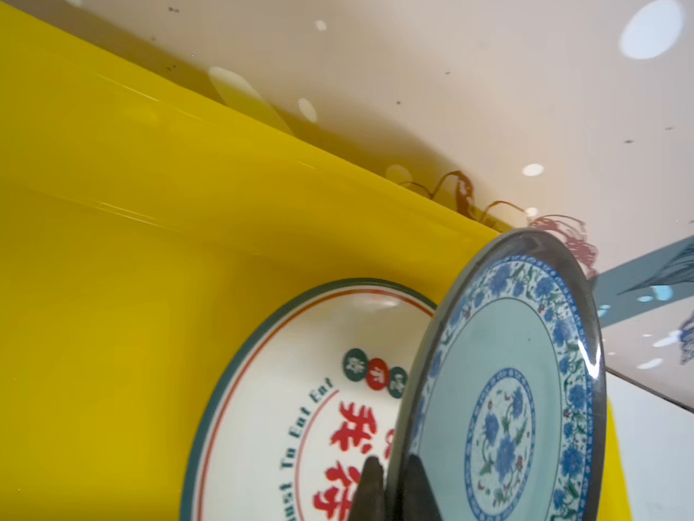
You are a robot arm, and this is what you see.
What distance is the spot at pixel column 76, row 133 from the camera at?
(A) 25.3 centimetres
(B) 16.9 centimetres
(B) 16.9 centimetres

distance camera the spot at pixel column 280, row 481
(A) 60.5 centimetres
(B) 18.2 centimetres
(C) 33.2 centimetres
(B) 18.2 centimetres

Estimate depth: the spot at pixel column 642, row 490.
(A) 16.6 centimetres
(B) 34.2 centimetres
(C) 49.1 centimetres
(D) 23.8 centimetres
(B) 34.2 centimetres

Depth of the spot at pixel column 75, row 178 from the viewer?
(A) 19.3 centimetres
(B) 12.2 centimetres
(A) 19.3 centimetres

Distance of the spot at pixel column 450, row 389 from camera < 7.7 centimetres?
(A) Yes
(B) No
(B) No

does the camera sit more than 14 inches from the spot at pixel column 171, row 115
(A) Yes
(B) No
(B) No

